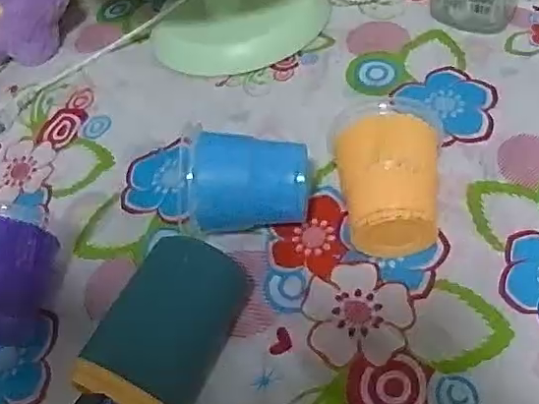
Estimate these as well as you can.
Does a tool sliding straight from the blue cup @ (242, 183) to the orange cup @ (385, 147) move toward the image's left edge? no
If a visual-servo error is the orange cup @ (385, 147)'s pixel position minus the blue cup @ (242, 183)'s, does the x part of that error point left or right? right
If a printer prints this photo starting from its top edge, which of the orange cup @ (385, 147) or the purple cup @ (13, 254) gets printed first? the orange cup
